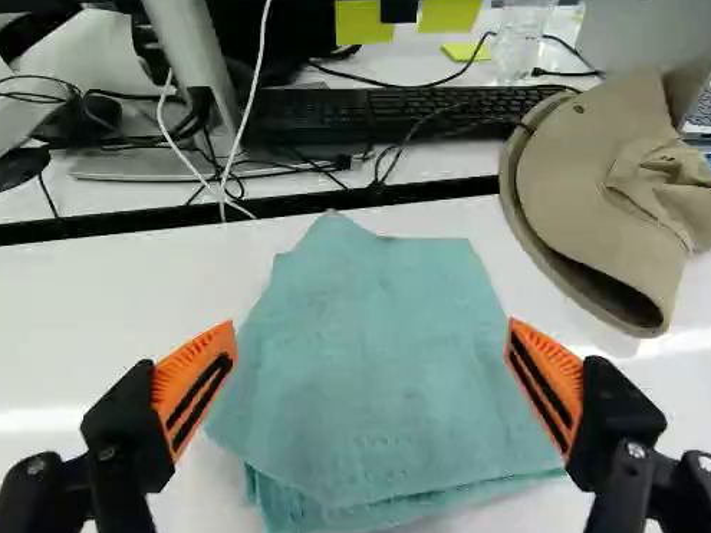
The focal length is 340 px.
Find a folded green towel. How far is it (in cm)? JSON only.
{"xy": [374, 384], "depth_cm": 20.6}
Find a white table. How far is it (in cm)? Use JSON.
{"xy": [23, 312], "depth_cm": 27.2}
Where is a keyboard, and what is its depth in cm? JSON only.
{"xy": [382, 114], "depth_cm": 40.9}
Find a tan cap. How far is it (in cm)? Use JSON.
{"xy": [626, 190], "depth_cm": 31.6}
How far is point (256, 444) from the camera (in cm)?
18.7
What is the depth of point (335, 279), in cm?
24.8
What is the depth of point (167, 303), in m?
0.279
